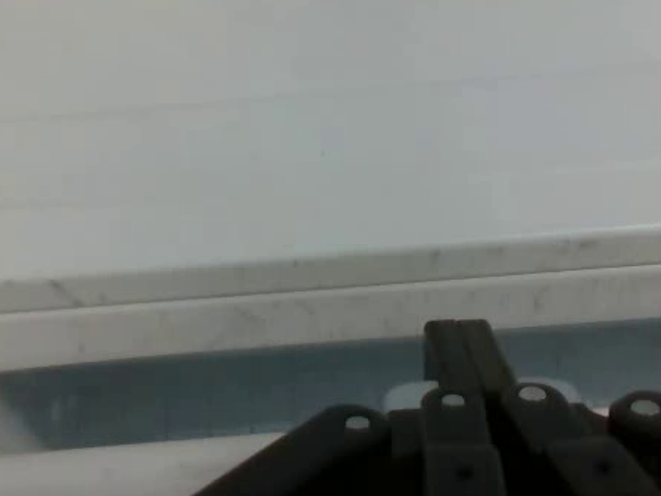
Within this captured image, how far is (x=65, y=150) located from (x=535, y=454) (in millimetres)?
159

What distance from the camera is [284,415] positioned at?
515 millimetres

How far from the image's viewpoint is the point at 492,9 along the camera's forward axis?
0.265 meters

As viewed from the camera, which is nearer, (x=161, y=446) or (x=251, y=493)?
(x=251, y=493)

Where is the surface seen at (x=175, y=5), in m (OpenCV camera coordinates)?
(-0.046, -0.073, 0.268)

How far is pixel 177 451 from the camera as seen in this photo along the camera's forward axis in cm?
21.5

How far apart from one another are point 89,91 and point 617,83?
14.7cm

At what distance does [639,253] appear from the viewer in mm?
232

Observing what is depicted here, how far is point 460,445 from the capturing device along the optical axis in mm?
129

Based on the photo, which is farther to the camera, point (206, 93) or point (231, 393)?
point (231, 393)

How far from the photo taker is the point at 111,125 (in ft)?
0.801

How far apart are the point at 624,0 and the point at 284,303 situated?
135mm

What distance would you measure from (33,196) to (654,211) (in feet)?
0.523

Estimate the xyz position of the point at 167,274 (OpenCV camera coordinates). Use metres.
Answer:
(-0.041, 0.007, 0.223)

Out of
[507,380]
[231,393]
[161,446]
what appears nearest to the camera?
[507,380]

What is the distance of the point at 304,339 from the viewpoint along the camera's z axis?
253 mm

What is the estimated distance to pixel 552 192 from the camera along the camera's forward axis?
0.757ft
